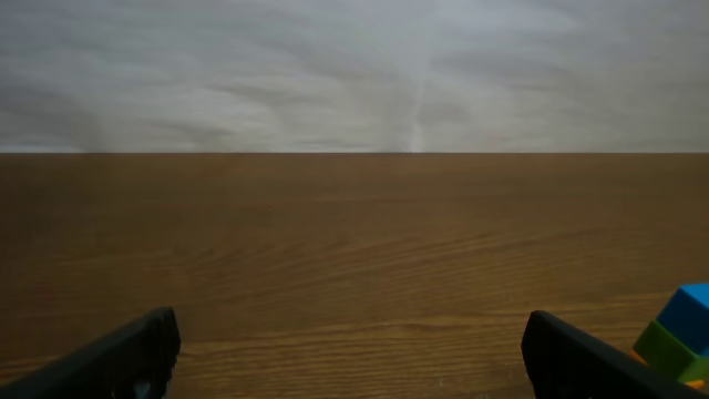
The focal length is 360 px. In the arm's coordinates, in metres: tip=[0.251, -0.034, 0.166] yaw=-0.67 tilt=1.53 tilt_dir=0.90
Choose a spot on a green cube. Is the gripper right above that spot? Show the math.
Green cube: pixel (670, 358)
Going straight down, the gripper lands: below the image
Offset right in the image ≈ 0.200 m
Offset up in the image ≈ 0.090 m
Image right, in the arm's axes = (cos(yaw), sin(yaw)) = (cos(-0.67), sin(-0.67)) = (0.784, -0.621)
Image up, in the arm's axes = (-sin(yaw), cos(yaw)) = (0.621, 0.784)
Move = offset right × image right + offset up × image up = 0.200 × (0.784, -0.621) + 0.090 × (0.621, 0.784) = (0.213, -0.054) m
Goal = tip + move = (0.251, -0.034) + (0.213, -0.054) = (0.464, -0.088) m
Distance to move = √(0.213² + (-0.054)²) = 0.220 m
Lined up (within 0.02 m)? 0.220 ≥ 0.02, so no
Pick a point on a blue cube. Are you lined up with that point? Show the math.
Blue cube: pixel (682, 317)
Going straight down, the gripper lands: below the image
Offset right in the image ≈ 0.204 m
Offset up in the image ≈ 0.102 m
Image right, in the arm's axes = (cos(yaw), sin(yaw)) = (cos(-0.67), sin(-0.67)) = (0.784, -0.621)
Image up, in the arm's axes = (-sin(yaw), cos(yaw)) = (0.621, 0.784)
Move = offset right × image right + offset up × image up = 0.204 × (0.784, -0.621) + 0.102 × (0.621, 0.784) = (0.223, -0.047) m
Goal = tip + move = (0.251, -0.034) + (0.223, -0.047) = (0.474, -0.081) m
Distance to move = √(0.223² + (-0.047)²) = 0.228 m
Lined up (within 0.02 m)? 0.228 ≥ 0.02, so no
